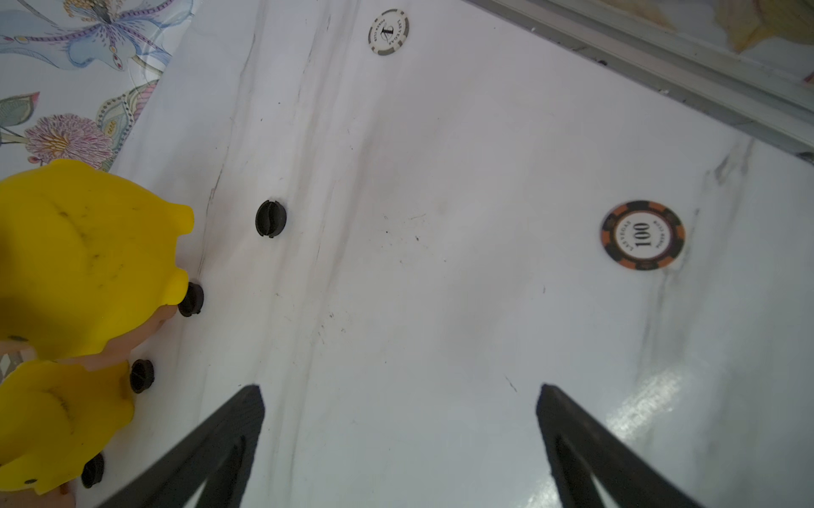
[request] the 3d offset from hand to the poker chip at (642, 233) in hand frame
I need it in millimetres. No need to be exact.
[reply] 150 millimeters to the right, then 15 millimeters up, then 98 millimeters forward.
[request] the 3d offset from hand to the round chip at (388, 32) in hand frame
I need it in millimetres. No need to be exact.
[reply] 11 millimeters to the left, then 134 millimeters up, then 257 millimeters forward.
